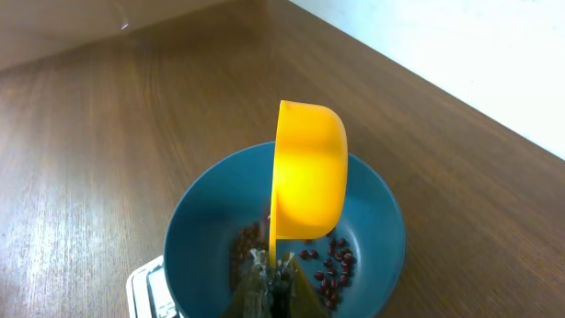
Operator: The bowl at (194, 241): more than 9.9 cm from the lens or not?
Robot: yes
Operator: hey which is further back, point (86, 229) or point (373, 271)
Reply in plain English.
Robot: Seen from the camera, of point (86, 229) and point (373, 271) the further one is point (86, 229).
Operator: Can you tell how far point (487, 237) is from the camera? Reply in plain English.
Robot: The z-distance from the camera to point (487, 237) is 29.2 cm.
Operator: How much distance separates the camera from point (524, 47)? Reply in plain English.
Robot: Point (524, 47) has a depth from the camera of 33.6 cm.
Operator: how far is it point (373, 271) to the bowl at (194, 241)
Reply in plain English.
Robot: Going straight from point (373, 271) to the bowl at (194, 241) covers 14.2 cm.
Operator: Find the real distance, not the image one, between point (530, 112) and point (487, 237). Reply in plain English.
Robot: The Euclidean distance from point (530, 112) to point (487, 237) measures 17.6 cm.
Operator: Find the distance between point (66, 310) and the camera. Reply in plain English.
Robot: Point (66, 310) has a depth from the camera of 29.2 cm.
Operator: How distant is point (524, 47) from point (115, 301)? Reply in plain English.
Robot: From point (115, 301) to point (524, 47) it is 51.5 cm.
